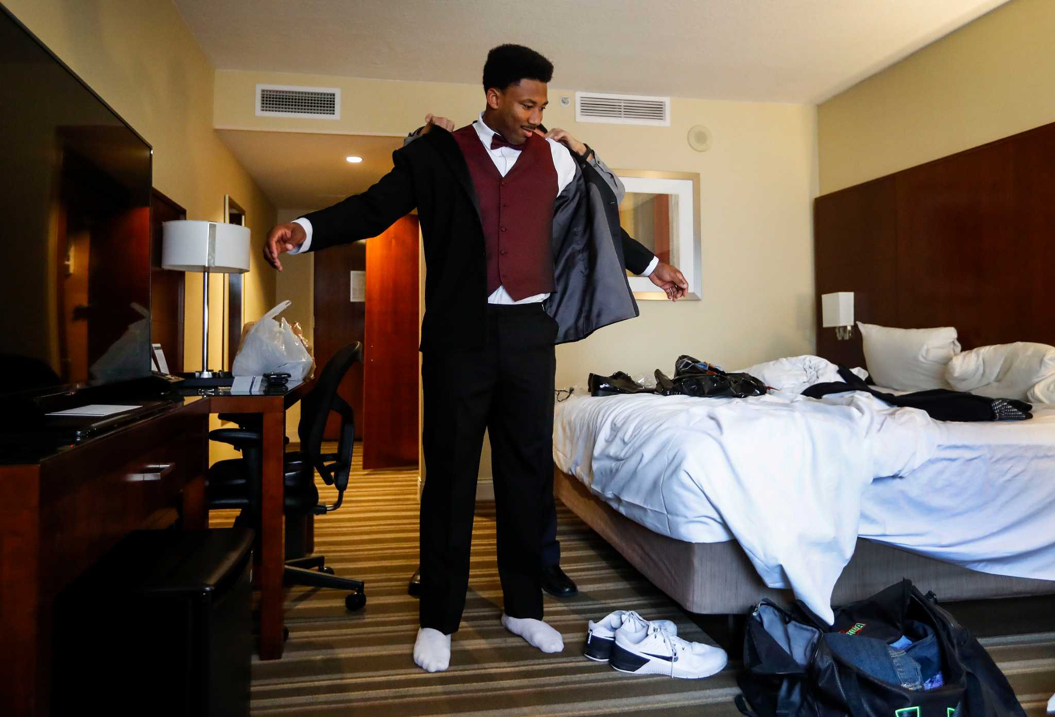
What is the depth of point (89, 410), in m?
1.456
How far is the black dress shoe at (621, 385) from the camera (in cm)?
315.0
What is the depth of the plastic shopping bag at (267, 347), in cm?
232.6
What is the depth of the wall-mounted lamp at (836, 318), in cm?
418.8
